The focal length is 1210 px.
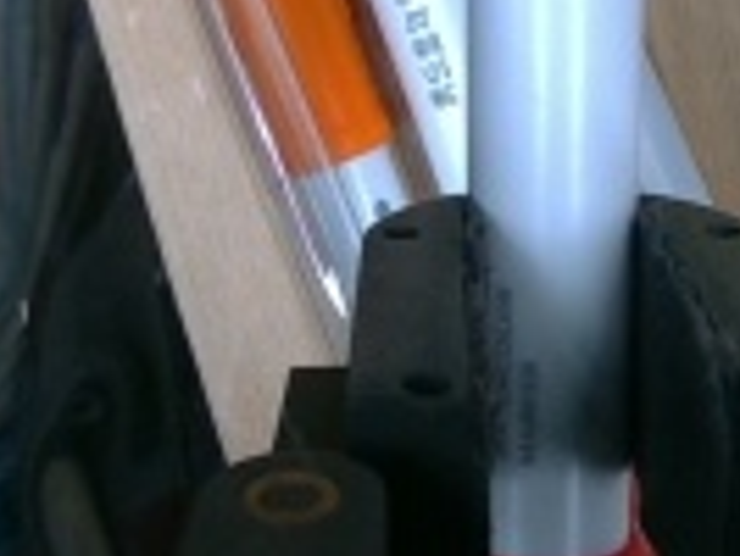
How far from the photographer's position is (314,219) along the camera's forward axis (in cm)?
19.1

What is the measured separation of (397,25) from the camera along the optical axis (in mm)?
176

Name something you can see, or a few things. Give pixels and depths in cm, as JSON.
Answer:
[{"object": "orange marker", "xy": [275, 19], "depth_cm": 18.0}]

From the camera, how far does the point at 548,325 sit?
0.106 m

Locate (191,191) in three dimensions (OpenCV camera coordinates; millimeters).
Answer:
(-29, -14, 201)

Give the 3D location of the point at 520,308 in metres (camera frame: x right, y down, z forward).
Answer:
(0.013, 0.003, 0.107)

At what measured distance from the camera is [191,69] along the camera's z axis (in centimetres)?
19.6

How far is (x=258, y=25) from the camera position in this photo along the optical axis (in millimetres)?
182

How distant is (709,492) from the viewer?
0.271 feet

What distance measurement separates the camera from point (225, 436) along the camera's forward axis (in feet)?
0.700

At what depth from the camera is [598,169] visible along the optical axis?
100mm
